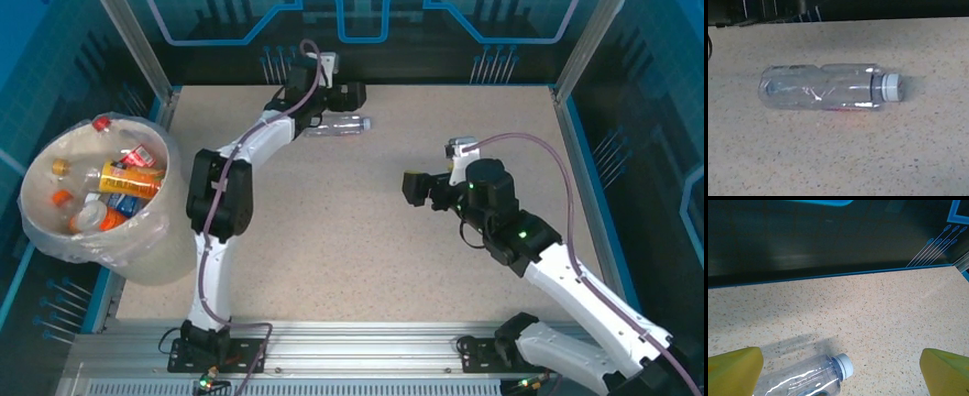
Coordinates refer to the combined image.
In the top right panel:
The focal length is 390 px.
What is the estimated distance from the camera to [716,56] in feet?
2.27

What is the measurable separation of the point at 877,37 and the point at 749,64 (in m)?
0.21

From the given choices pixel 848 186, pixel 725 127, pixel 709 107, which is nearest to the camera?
pixel 848 186

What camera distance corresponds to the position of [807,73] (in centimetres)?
49.5

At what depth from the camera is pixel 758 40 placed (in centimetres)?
68.8

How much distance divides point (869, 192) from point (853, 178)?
27 millimetres

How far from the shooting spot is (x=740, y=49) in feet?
2.24

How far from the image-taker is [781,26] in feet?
2.29

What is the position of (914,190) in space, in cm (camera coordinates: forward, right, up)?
(38.9, 7.7, -9.3)

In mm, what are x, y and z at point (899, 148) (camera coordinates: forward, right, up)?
(434, 67, -56)

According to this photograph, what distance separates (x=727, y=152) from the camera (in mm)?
509

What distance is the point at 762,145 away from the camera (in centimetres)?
50.0

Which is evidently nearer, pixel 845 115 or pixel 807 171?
pixel 807 171

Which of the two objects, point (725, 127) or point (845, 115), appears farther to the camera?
point (725, 127)

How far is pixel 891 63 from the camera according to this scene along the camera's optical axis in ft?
1.78

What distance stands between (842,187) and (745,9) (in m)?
0.21

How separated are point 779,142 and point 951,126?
20.9 centimetres

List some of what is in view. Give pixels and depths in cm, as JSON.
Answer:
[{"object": "bottle", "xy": [823, 88], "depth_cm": 48.2}]
